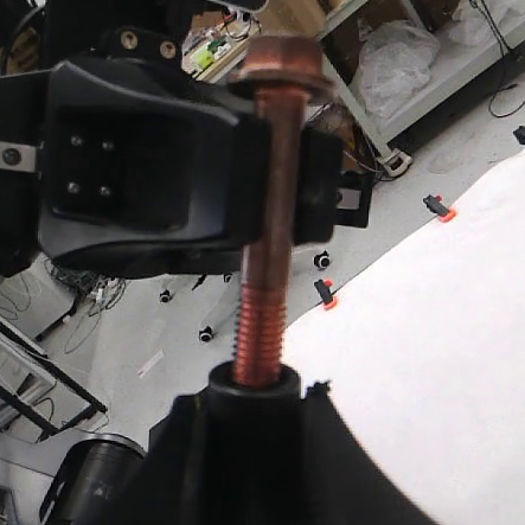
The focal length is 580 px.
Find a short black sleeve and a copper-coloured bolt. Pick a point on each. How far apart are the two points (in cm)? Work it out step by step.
Short black sleeve: pixel (253, 473), depth ≈ 10.2 cm
Copper-coloured bolt: pixel (270, 211), depth ≈ 10.4 cm
Offset in the image plane ≈ 4.6 cm
Depth offset = 10.4 - 10.2 = 0.2 cm
Distance = √(offset in the image plane² + depth offset²) = √(4.6² + 0.2²) = 4.6 cm
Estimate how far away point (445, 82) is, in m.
2.421
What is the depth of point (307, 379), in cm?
63.6
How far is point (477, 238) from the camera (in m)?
0.619
